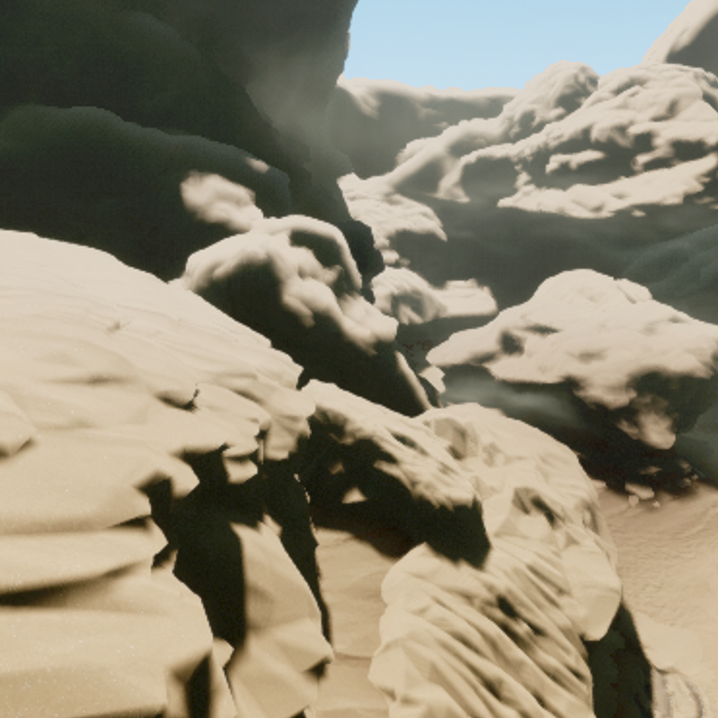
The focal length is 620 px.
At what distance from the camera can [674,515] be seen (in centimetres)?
2767

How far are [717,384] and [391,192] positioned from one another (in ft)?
148

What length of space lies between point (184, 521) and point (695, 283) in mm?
79444

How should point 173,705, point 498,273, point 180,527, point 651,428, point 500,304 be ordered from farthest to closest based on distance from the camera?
1. point 498,273
2. point 500,304
3. point 651,428
4. point 180,527
5. point 173,705

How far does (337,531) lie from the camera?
14.7 m

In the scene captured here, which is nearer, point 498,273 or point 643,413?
point 643,413

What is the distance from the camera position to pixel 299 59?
1891 inches

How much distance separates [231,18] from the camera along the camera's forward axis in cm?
4345

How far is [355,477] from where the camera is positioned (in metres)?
15.8

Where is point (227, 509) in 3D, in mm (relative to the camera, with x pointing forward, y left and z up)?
(9838, 2193, -2520)

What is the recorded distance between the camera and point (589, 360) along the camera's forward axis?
34.1 metres

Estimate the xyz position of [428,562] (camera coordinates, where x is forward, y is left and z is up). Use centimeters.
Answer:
(1425, -162, -483)

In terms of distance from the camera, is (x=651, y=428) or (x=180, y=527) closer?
(x=180, y=527)

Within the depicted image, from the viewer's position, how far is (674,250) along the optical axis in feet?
210

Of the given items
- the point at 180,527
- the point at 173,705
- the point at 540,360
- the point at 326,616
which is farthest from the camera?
the point at 540,360

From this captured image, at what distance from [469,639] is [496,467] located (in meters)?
7.48

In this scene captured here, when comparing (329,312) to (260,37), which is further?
(260,37)

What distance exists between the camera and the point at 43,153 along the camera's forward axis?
97.3 feet

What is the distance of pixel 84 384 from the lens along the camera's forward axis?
8.41 m

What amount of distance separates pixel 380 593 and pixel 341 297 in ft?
48.0

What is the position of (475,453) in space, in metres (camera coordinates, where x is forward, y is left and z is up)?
(20.15, -3.66, -3.16)

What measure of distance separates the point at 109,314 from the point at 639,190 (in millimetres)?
50402

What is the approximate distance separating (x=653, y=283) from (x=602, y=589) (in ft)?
193
